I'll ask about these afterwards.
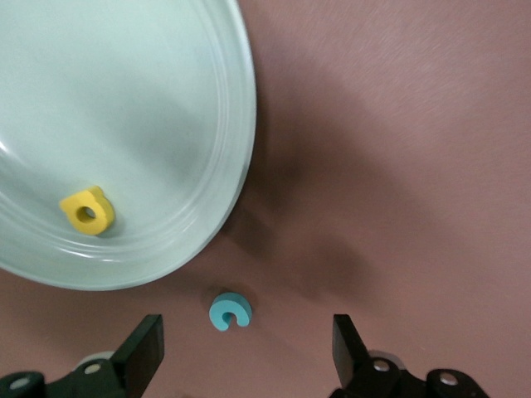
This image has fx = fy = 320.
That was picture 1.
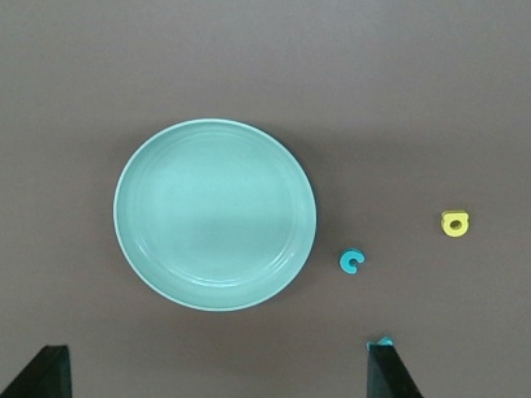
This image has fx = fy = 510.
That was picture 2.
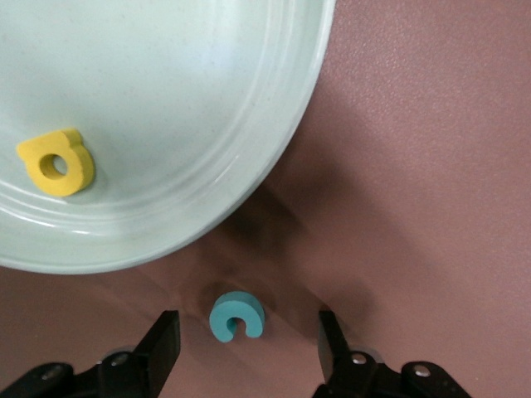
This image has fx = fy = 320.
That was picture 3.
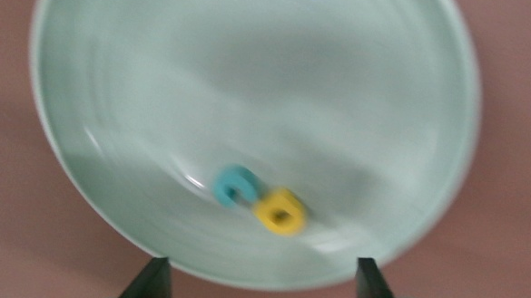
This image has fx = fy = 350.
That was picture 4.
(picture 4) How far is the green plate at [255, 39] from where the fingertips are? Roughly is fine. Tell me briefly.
My estimate: 4 inches.
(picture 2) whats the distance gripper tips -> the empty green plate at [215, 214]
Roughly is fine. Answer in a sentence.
It's 14 inches.
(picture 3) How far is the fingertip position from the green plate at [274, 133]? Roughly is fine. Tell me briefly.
Around 4 inches to the green plate at [274, 133].
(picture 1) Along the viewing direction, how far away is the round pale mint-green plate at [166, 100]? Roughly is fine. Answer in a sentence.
The depth is 6 inches.
